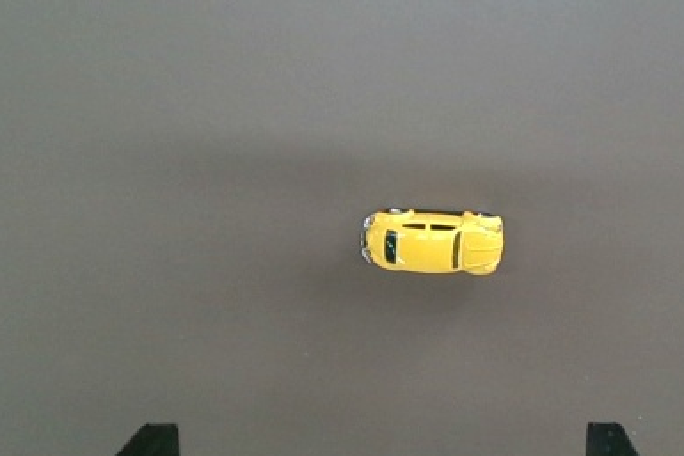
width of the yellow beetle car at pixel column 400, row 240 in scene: 0.05m
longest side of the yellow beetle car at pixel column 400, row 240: 0.11m
